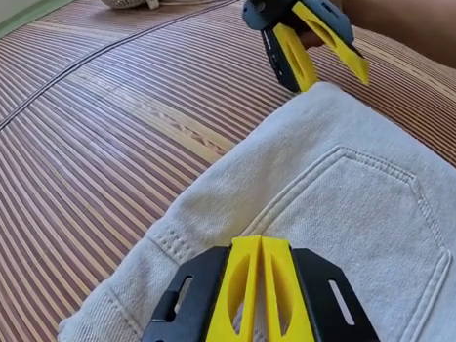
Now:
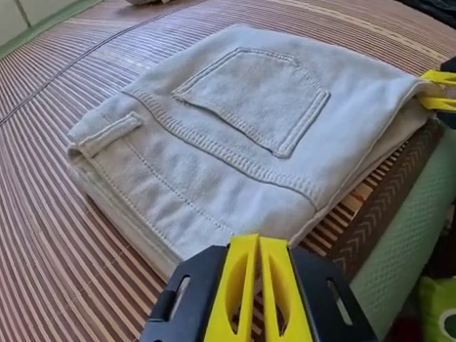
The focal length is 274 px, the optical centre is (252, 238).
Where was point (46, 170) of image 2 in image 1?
[35, 290]
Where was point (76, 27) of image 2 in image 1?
[42, 34]
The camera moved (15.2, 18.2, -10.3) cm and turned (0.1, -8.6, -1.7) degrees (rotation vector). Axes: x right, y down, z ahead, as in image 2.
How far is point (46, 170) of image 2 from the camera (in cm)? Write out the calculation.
Same point in image 1: (35, 290)
Lens distortion: too large to triangulate
Depth by eye ~ 41.3 cm
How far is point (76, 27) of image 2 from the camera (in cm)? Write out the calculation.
Same point in image 1: (42, 34)
Lens distortion: too large to triangulate
Depth by eye ~ 85.9 cm
